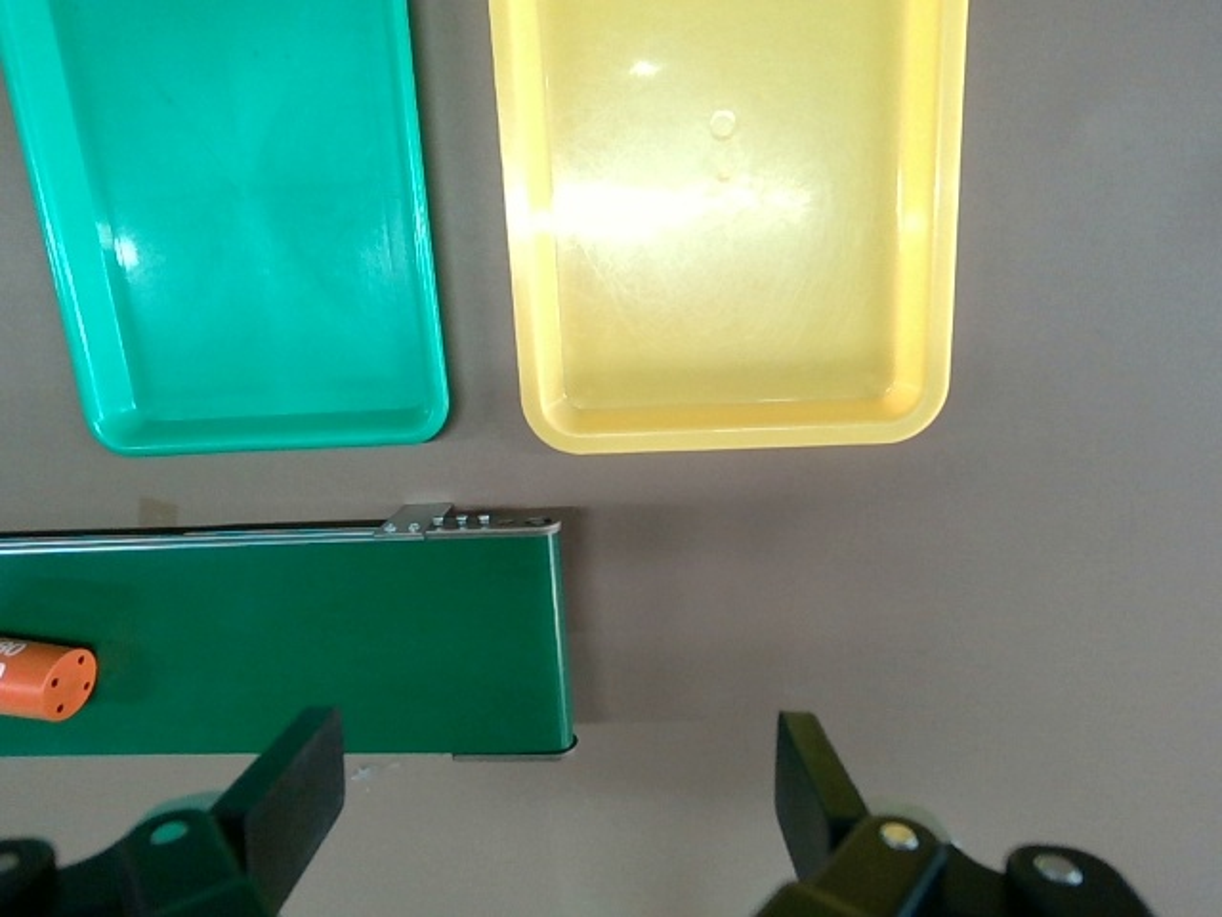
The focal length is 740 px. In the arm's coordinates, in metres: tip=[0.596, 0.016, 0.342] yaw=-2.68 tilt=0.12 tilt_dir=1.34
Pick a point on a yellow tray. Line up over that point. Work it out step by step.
Yellow tray: pixel (732, 170)
Where the gripper would land: (631, 453)
Error right in the image ≈ 0.063 m
Error up in the image ≈ 0.174 m
Image right, in the arm's axes = (cos(yaw), sin(yaw)) = (cos(-2.68), sin(-2.68)) = (-0.895, -0.445)
Image up, in the arm's axes = (-sin(yaw), cos(yaw)) = (0.445, -0.895)
Move = error right * image right + error up * image up = 0.063 * (-0.895, -0.445) + 0.174 * (0.445, -0.895) = (0.021, -0.184) m
Target = tip + move = (0.596, 0.016) + (0.021, -0.184) = (0.617, -0.168) m
Length of the move = sqrt(0.021^2 + (-0.184)^2) = 0.185 m
Lined up before moving (within 0.02 m)? 0.185 >= 0.02, so no
